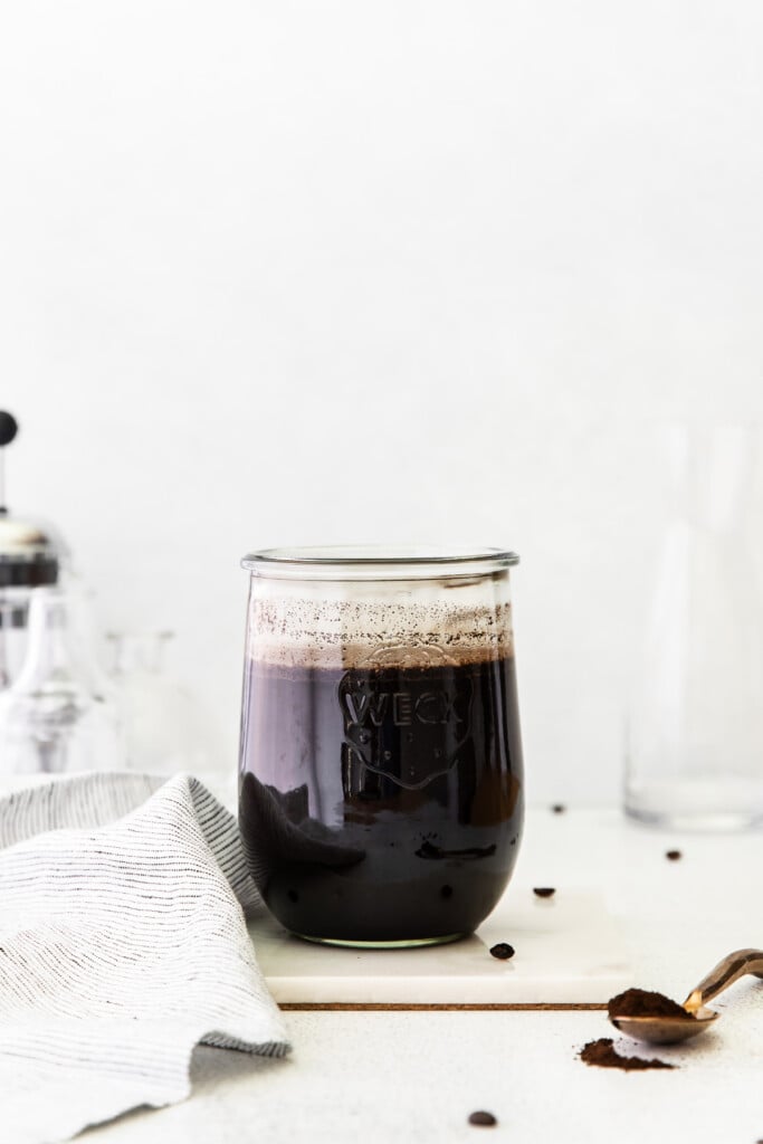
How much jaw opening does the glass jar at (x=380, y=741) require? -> 104 millimeters
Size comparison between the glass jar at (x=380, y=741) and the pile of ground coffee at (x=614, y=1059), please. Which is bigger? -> the glass jar
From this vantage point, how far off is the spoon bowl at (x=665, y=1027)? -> 749 millimeters
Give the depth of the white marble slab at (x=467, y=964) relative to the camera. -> 816 millimeters
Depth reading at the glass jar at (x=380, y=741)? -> 808 millimeters
